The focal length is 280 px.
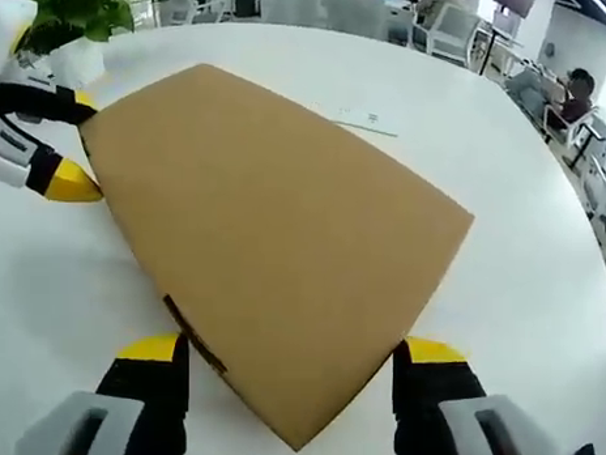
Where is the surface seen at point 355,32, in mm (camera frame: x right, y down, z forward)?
(227, -761, 874)

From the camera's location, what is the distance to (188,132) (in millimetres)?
171

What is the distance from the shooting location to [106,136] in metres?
0.169

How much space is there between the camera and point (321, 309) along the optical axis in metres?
0.107

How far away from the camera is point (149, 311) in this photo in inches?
7.31

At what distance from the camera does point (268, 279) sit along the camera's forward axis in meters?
0.113

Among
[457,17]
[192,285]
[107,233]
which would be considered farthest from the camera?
[457,17]

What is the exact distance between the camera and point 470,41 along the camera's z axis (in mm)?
1700

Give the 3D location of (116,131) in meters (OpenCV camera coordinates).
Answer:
(-0.147, -0.076, 0.173)

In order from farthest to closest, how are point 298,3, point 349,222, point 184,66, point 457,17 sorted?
point 457,17 > point 298,3 > point 184,66 > point 349,222

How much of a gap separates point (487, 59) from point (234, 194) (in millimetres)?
3725

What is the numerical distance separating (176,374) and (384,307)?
8.4 centimetres

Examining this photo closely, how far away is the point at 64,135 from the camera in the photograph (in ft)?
1.049

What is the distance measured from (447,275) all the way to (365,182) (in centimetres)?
14.9

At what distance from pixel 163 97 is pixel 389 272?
22.6 cm

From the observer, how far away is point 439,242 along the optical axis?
13.0 centimetres

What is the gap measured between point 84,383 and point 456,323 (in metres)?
0.310

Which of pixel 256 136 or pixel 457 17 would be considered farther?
pixel 457 17

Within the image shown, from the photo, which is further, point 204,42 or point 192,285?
point 204,42

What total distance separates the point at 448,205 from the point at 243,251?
117 millimetres

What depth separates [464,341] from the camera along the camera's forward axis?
0.193 metres

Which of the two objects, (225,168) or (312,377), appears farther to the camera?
(225,168)

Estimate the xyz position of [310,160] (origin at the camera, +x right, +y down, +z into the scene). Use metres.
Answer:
(0.005, -0.039, 0.158)
